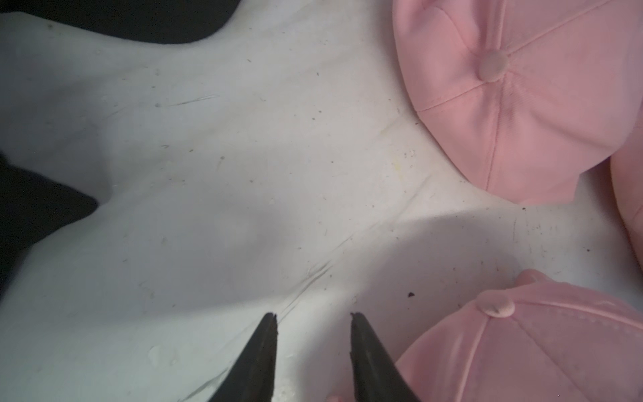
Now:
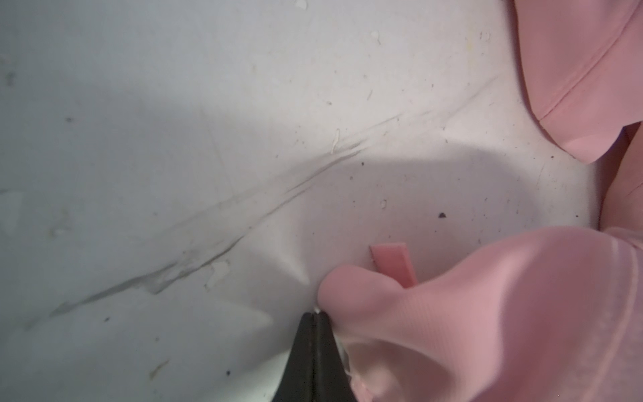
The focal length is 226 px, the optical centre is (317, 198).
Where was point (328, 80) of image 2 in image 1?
[296, 235]
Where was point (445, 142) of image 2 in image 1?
[396, 239]
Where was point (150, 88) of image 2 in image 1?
[204, 278]
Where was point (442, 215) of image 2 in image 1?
[411, 294]
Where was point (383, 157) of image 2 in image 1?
[346, 267]
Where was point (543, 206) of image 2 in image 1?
[531, 254]
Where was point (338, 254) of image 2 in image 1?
[327, 344]
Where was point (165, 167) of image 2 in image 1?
[215, 315]
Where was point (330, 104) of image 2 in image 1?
[300, 248]
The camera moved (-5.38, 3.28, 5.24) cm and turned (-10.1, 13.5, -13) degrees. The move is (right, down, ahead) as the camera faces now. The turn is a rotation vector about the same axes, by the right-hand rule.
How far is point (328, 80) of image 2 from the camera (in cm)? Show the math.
In image 1: (296, 235)
Lens distortion: small, but non-square pixels can throw off triangulation
Depth ≈ 8.9 cm
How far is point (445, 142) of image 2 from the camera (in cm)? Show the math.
In image 1: (396, 239)
Lens distortion: small
Without the rotation = (396, 239) rotated by (10.1, -13.5, 13) degrees = (333, 208)
Parallax in x = 333 − 445 = -112 px
Pixels from centre = 333 − 317 = 16 px
Depth = (focal length × move right − pixels from centre × move ahead) ÷ parallax = (226 × (-5.38) − 16 × 5.24) ÷ (-112) = (-1215.88 − 83.84) ÷ (-112) = -1299.72 ÷ (-112) = 11.6 cm
